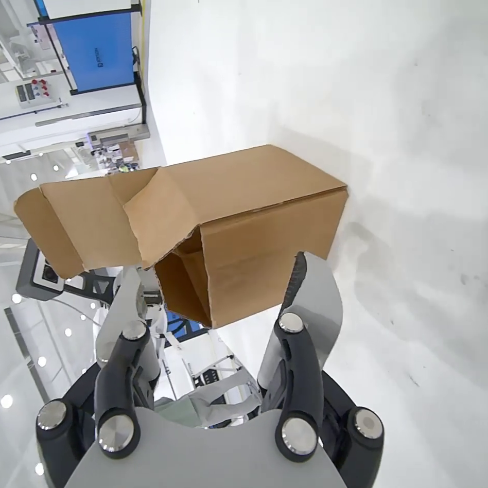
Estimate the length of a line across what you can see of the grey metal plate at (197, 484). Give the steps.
Actual size ≈ 5.8 cm
Edges: (72, 475), (338, 475)
Size in pixels = 338 - 72 = 266 px
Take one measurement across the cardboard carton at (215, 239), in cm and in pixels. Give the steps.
Actual size ≈ 19.4 cm
Edges: (54, 268), (339, 218)
Size in pixels = √((339 - 54)² + (268 - 218)²) = 289 px
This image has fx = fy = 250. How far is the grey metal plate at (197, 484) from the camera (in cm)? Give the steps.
Distance from the camera = focal length × actual size / size in pixels = 250 × 5.8 / 266 = 5.5 cm
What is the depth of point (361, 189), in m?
0.115
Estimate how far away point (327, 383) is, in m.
0.080
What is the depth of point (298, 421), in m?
0.057
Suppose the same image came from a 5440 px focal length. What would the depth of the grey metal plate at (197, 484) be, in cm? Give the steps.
Distance from the camera = focal length × actual size / size in pixels = 5440 × 5.8 / 266 = 118.6 cm
